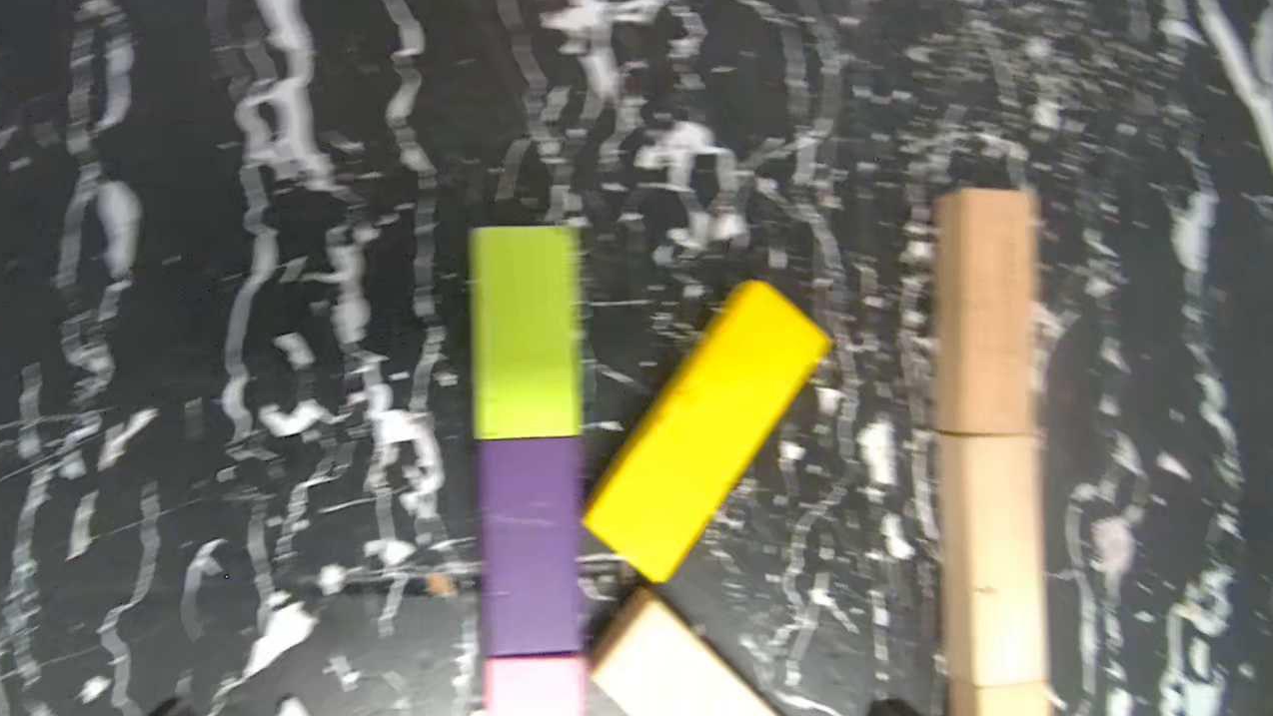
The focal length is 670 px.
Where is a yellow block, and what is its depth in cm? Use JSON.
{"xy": [684, 457], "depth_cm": 20.7}
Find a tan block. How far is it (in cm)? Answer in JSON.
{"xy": [984, 220], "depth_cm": 22.0}
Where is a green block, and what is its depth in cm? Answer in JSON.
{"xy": [518, 262], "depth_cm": 20.3}
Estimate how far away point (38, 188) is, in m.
0.205
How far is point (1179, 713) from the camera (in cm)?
23.7
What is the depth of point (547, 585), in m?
0.201
